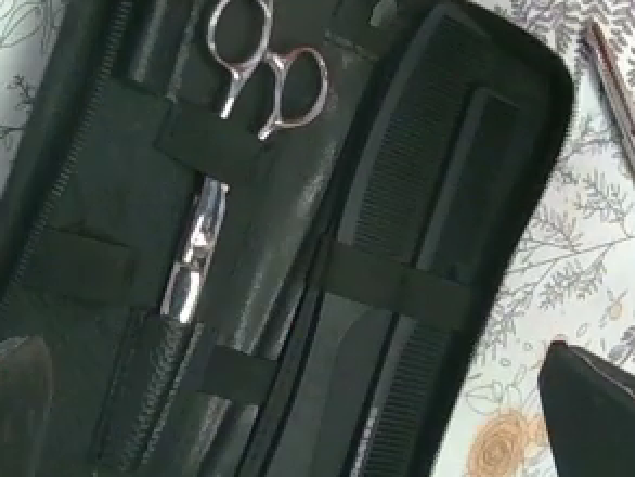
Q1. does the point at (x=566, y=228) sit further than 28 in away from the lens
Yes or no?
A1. no

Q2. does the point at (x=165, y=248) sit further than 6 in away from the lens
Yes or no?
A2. yes

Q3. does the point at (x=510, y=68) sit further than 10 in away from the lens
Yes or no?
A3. yes

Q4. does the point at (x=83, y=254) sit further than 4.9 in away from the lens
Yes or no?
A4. yes

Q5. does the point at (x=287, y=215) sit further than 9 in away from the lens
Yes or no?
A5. yes

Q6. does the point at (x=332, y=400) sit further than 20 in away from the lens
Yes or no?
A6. no

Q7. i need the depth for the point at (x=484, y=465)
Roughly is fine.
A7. 16 in

